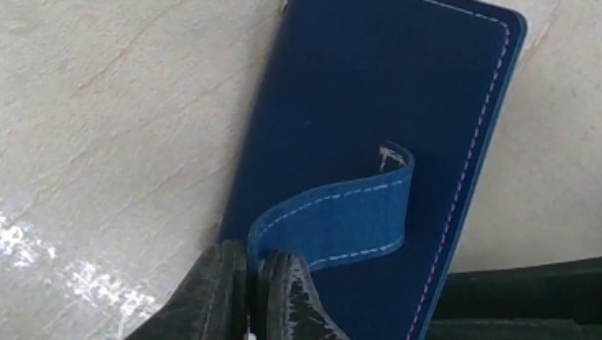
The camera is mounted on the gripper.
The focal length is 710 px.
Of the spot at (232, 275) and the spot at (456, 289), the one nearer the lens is the spot at (232, 275).
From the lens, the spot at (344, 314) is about 0.197m away.
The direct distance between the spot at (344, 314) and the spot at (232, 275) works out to 0.080m.
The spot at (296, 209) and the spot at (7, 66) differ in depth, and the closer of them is the spot at (296, 209).
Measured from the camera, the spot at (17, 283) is 0.220m away.
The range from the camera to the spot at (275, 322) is 0.101m.
